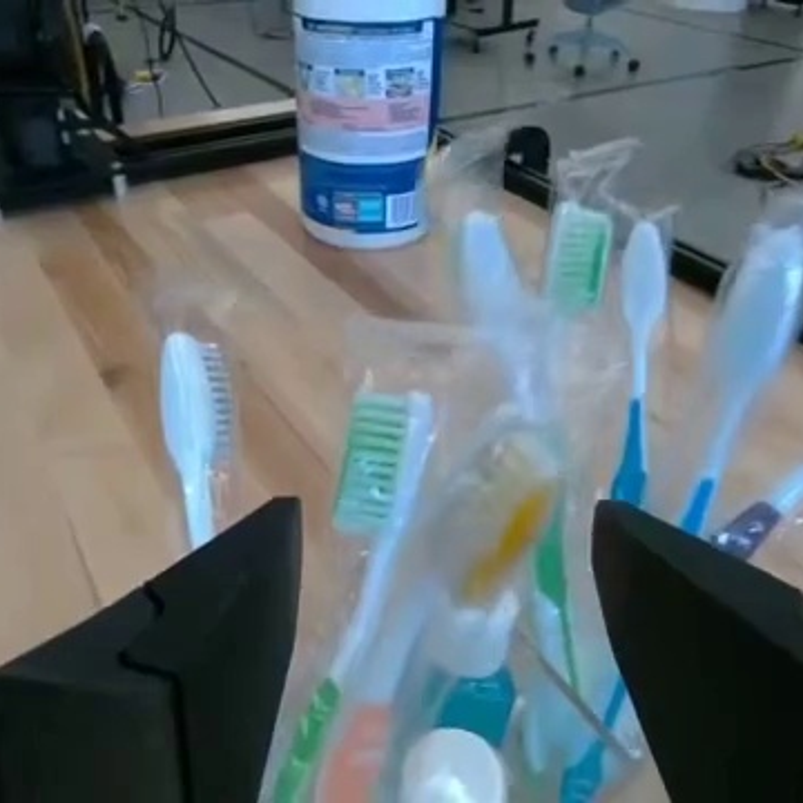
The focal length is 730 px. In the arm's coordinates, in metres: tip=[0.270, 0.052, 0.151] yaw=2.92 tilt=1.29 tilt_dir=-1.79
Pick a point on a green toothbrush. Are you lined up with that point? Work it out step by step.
Green toothbrush: at (391, 420)
Spot straight below the gripper: (428, 777)
Offset right in the picture ≈ -0.008 m
Offset up in the picture ≈ 0.039 m
Picture right, in the arm's axes = (cos(yaw), sin(yaw)) = (cos(2.92), sin(2.92)) = (-0.976, 0.220)
Picture up, in the arm's axes = (-sin(yaw), cos(yaw)) = (-0.220, -0.976)
Move = offset right × picture right + offset up × picture up = -0.008 × (-0.976, 0.220) + 0.039 × (-0.220, -0.976) = (-0.001, -0.040) m
Goal = tip + move = (0.270, 0.052) + (-0.001, -0.040) = (0.269, 0.012) m
Length of the move = √((-0.001)² + (-0.040)²) = 0.040 m
Lined up (within 0.02 m)? 0.040 ≥ 0.02, so no
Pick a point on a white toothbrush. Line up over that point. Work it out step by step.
White toothbrush: at (752, 333)
Spot straight below the gripper: (428, 777)
Offset right in the picture ≈ 0.065 m
Offset up in the picture ≈ 0.048 m
Picture right, in the arm's axes = (cos(yaw), sin(yaw)) = (cos(2.92), sin(2.92)) = (-0.976, 0.220)
Picture up, in the arm's axes = (-sin(yaw), cos(yaw)) = (-0.220, -0.976)
Move = offset right × picture right + offset up × picture up = 0.065 × (-0.976, 0.220) + 0.048 × (-0.220, -0.976) = (-0.074, -0.033) m
Goal = tip + move = (0.270, 0.052) + (-0.074, -0.033) = (0.196, 0.019) m
Length of the move = √((-0.074)² + (-0.033)²) = 0.081 m
Lined up already (within 0.02 m)? 0.081 ≥ 0.02, so no
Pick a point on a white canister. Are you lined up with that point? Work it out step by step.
White canister: at (366, 41)
Spot straight below the gripper: (428, 777)
Offset right in the picture ≈ -0.018 m
Offset up in the picture ≈ 0.445 m
Picture right, in the arm's axes = (cos(yaw), sin(yaw)) = (cos(2.92), sin(2.92)) = (-0.976, 0.220)
Picture up, in the arm's axes = (-sin(yaw), cos(yaw)) = (-0.220, -0.976)
Move = offset right × picture right + offset up × picture up = -0.018 × (-0.976, 0.220) + 0.445 × (-0.220, -0.976) = (-0.080, -0.438) m
Goal = tip + move = (0.270, 0.052) + (-0.080, -0.438) = (0.190, -0.386) m
Length of the move = √((-0.080)² + (-0.438)²) = 0.445 m
Lined up (within 0.02 m)? 0.445 ≥ 0.02, so no
